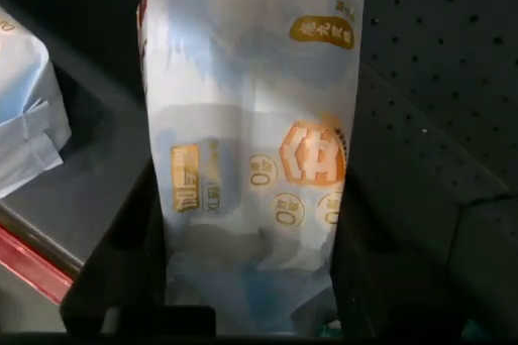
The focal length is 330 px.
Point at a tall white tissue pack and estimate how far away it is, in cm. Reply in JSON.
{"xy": [249, 42], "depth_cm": 8.1}
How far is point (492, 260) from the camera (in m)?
0.35
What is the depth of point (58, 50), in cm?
27.1
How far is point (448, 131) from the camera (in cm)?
31.8
